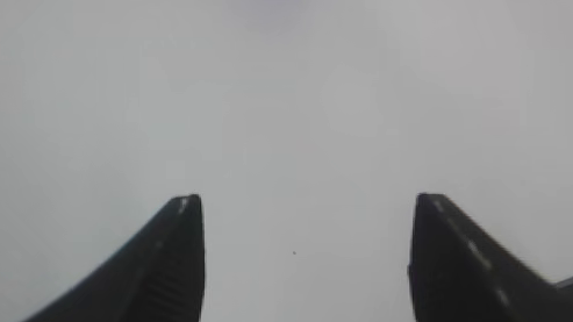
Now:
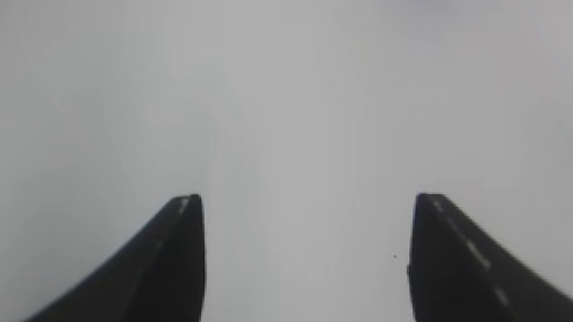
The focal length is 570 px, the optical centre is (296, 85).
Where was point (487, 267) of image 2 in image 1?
on the gripper
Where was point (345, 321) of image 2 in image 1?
out of view
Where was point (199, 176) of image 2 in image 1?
[84, 228]
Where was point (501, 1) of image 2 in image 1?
out of view
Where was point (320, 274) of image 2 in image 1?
[231, 292]
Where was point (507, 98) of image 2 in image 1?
[370, 75]
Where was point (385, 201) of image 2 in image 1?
[280, 202]
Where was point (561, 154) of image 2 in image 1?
[427, 115]
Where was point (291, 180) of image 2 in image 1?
hidden
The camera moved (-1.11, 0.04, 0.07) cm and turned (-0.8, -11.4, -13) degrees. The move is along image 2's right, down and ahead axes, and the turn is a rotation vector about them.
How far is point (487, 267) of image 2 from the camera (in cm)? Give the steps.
Same point in image 1: it moves with the camera, so can't triangulate
Depth ≈ 8.7 cm
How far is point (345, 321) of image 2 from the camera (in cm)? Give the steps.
Same point in image 1: out of view, so can't triangulate
Depth ≈ 33.2 cm
